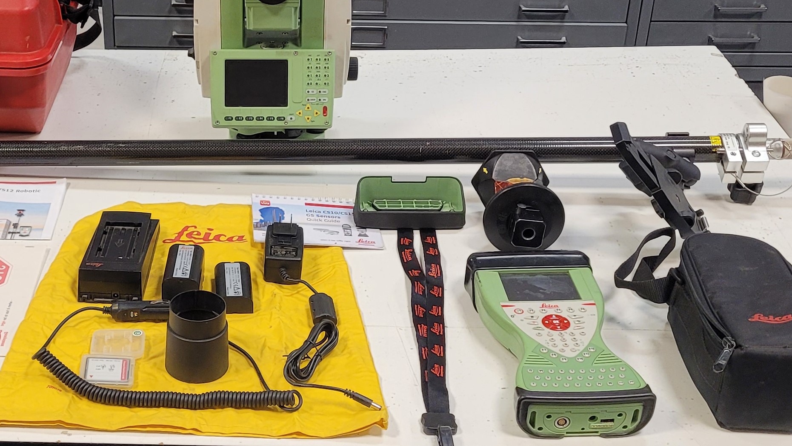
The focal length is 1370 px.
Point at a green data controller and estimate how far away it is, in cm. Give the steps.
Pixel: (558, 343)
Edge pixels: (499, 252), (615, 436)
Size in pixels = sqrt((615 - 499)^2 + (436 - 252)^2) = 218 px
Actual size ≈ 20.1 cm
Depth = focal length * actual size / size in pixels = 1370 * 20.1 / 218 = 126.3 cm
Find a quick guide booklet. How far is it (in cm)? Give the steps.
Pixel: (313, 221)
Edge pixels: (251, 206), (383, 240)
Size in pixels = sqrt((383 - 251)^2 + (240 - 206)^2) = 136 px
Actual size ≈ 14.5 cm
Depth = focal length * actual size / size in pixels = 1370 * 14.5 / 136 = 146.1 cm
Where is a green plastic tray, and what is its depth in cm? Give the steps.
Pixel: (410, 203)
Edge pixels: (353, 202), (464, 204)
Size in pixels = sqrt((464 - 353)^2 + (204 - 202)^2) = 111 px
Actual size ≈ 11.9 cm
Depth = focal length * actual size / size in pixels = 1370 * 11.9 / 111 = 146.9 cm
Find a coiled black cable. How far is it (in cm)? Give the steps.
Pixel: (166, 397)
Edge pixels: (35, 359), (300, 405)
Size in pixels = sqrt((300 - 35)^2 + (405 - 359)^2) = 269 px
Actual size ≈ 23.7 cm
Depth = focal length * actual size / size in pixels = 1370 * 23.7 / 269 = 120.7 cm
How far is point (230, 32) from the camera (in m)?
1.49
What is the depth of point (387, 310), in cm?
133.7
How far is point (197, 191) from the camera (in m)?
1.50
